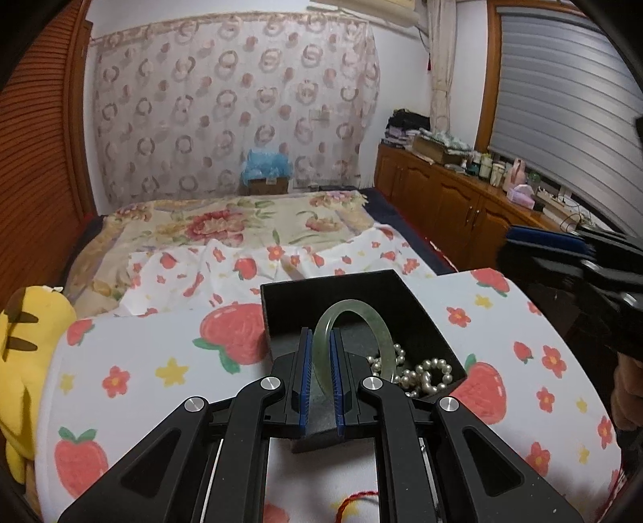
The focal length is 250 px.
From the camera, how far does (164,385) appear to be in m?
0.170

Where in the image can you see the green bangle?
(349, 314)

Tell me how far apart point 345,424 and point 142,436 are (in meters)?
0.185

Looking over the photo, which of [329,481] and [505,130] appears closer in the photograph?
[329,481]

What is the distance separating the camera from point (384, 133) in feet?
6.290

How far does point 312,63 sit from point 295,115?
46.9 centimetres

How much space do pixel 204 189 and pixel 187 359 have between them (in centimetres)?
190.0

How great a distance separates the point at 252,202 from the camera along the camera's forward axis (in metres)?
1.149

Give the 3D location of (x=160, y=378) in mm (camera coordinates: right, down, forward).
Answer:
(-145, 95, 175)

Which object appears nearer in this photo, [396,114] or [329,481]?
[329,481]

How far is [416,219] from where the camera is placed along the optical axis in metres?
1.728

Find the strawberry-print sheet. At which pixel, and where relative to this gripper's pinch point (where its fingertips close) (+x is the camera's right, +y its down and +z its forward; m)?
(160, 362), offset (-0.152, 0.049, 0.057)

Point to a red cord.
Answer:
(350, 499)

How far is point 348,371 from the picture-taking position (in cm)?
8.9

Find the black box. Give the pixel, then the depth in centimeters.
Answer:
[281,305], 21.2 centimeters

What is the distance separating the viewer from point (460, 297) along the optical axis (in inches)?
11.77

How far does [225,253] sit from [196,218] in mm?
388

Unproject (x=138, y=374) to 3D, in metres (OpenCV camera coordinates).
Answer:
(-0.172, 0.095, 0.171)

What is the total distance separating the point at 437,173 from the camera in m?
1.432

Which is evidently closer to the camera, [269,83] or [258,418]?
[258,418]

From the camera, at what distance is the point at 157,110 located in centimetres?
120.7
